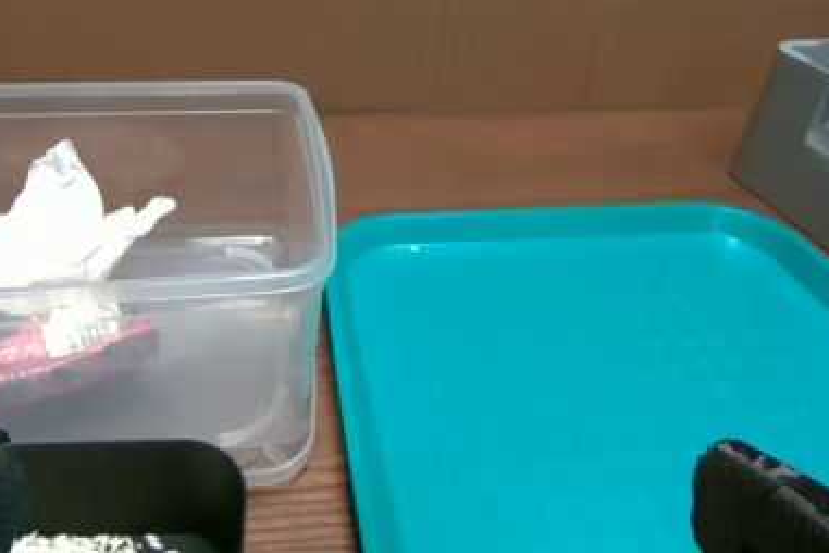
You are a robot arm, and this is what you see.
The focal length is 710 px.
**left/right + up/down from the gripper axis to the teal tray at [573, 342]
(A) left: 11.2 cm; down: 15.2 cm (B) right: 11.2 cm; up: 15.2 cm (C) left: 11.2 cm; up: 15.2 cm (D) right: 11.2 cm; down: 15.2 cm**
D

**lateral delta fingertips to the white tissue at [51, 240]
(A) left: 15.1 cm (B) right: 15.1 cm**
A

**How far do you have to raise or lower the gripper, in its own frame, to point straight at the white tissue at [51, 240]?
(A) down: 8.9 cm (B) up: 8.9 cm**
A

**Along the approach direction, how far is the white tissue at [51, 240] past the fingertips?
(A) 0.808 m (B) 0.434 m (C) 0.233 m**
C

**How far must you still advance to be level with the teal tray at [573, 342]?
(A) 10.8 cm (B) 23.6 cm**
B

